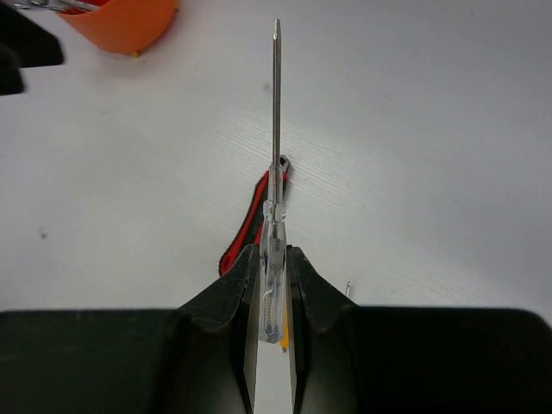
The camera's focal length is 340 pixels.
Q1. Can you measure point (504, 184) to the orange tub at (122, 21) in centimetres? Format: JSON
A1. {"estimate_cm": 46.6}

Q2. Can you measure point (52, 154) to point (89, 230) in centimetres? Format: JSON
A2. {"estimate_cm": 13.6}

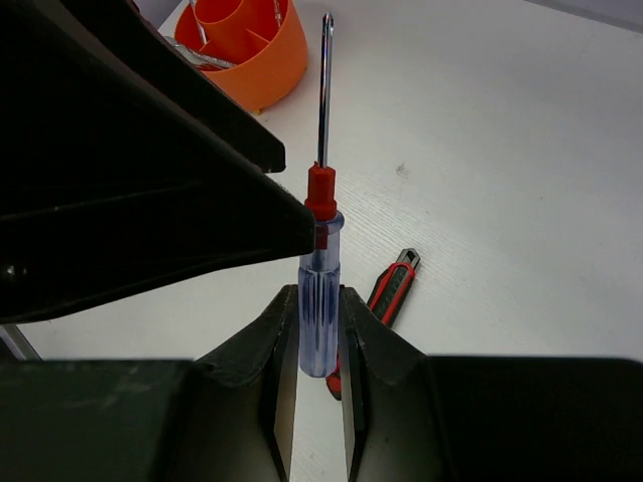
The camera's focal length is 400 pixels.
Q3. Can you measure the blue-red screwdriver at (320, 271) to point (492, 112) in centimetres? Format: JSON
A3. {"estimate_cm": 38.1}

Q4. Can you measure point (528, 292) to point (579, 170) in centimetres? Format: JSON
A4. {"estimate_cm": 13.4}

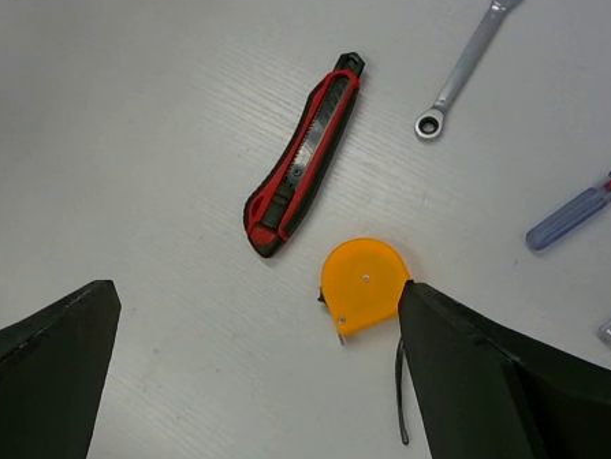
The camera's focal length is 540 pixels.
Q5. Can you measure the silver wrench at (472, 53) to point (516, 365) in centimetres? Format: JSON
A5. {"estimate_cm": 34.3}

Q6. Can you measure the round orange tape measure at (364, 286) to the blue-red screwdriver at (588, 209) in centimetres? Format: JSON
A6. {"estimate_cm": 14.5}

